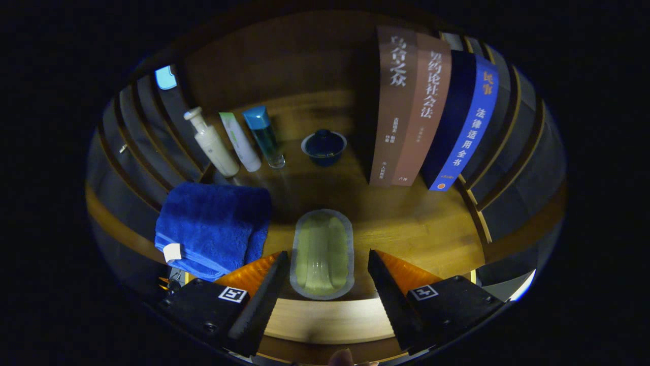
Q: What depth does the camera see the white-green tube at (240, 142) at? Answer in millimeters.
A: Close to 247 mm.
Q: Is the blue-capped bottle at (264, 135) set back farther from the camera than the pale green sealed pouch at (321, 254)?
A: yep
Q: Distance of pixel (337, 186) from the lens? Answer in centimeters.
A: Somewhere near 26.6 cm.
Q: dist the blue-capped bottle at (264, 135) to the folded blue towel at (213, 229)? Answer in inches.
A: Straight line: 6.9 in.
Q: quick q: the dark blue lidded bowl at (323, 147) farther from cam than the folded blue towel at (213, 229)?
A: yep
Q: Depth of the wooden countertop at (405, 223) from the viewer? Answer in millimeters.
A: The depth is 214 mm.
